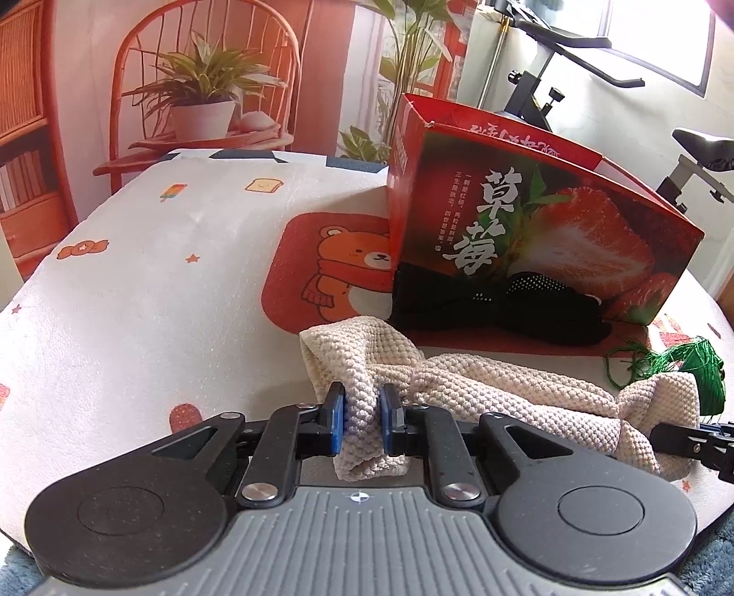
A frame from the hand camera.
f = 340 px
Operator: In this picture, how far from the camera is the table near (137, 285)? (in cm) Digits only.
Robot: 23.4
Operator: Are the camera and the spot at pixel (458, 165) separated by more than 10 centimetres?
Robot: Yes.
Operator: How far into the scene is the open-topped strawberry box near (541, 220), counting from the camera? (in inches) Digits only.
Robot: 8.9
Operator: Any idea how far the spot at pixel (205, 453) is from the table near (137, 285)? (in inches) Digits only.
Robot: 8.8
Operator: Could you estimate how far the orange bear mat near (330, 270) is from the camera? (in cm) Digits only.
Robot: 28.1
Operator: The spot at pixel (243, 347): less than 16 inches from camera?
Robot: Yes.
